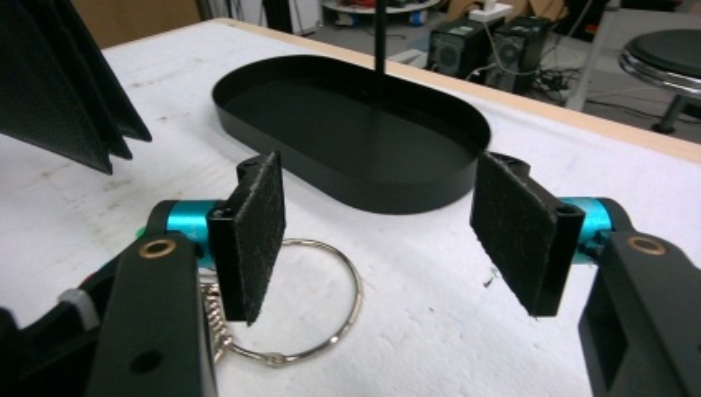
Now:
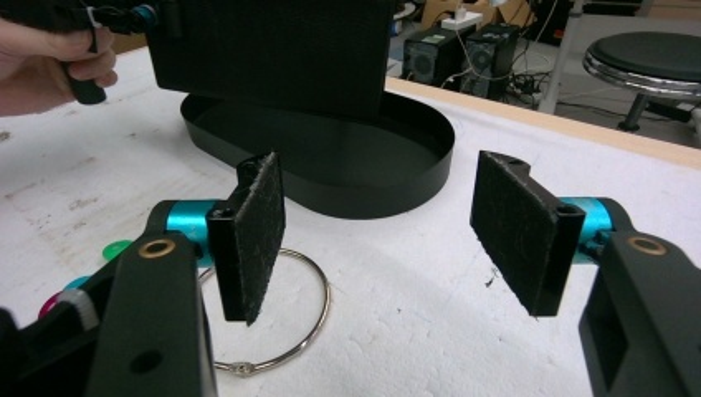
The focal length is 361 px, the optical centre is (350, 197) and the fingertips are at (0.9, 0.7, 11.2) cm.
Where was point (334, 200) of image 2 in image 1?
[366, 194]
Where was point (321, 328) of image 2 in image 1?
[352, 323]
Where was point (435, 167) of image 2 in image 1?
[471, 165]
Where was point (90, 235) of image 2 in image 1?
[123, 217]
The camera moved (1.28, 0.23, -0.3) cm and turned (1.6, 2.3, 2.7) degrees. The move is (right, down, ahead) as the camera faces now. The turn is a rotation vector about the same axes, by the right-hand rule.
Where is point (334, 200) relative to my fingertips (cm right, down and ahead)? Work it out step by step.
Same point in image 1: (366, 194)
Lens distortion: small
Without the rotation = (366, 194) rotated by (-1.6, -2.3, -2.7) degrees = (352, 204)
Disparity in x = 352 − 334 = 18 px
Pixels from centre = 352 − 350 = 2 px
Depth = (focal length × move right − pixels from centre × move ahead) ÷ disparity = (361 × 1.28 − 2 × (-0.3)) ÷ 18 = (462.08 − (-0.6)) ÷ 18 = 462.68 ÷ 18 = 25.7 cm
Right of the camera = (x − centre x) × depth ÷ focal length = (334 − 350) × 25.7 ÷ 361 = -1.1 cm
Down from the camera = (y − centre y) × depth ÷ focal length = (200 − 197) × 25.7 ÷ 361 = 0.2 cm
Offset = (right, down, depth) − fingertips = (-1.1, 0.2, 25.7) − (0.9, 0.7, 11.2) = (-2.0, -0.5, 14.5) cm
Is that point where the fingertips would close? no
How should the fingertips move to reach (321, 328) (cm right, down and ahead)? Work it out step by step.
Same point in image 1: (352, 323)
Lens distortion: small
Without the rotation = (352, 323) rotated by (-1.6, -2.3, -2.7) degrees = (344, 335)
Disparity in x = 344 − 321 = 23 px
Pixels from centre = 344 − 350 = -6 px
Depth = (focal length × move right − pixels from centre × move ahead) ÷ disparity = (361 × 1.28 − (-6) × (-0.3)) ÷ 23 = (462.08 − 1.8) ÷ 23 = 460.28 ÷ 23 = 20.0 cm
Right of the camera = (x − centre x) × depth ÷ focal length = (321 − 350) × 20.0 ÷ 361 = -1.6 cm
Down from the camera = (y − centre y) × depth ÷ focal length = (328 − 197) × 20.0 ÷ 361 = 7.3 cm
Offset = (right, down, depth) − fingertips = (-1.6, 7.3, 20.0) − (0.9, 0.7, 11.2) = (-2.5, 6.6, 8.8) cm
Is that point where the fingertips would close? no
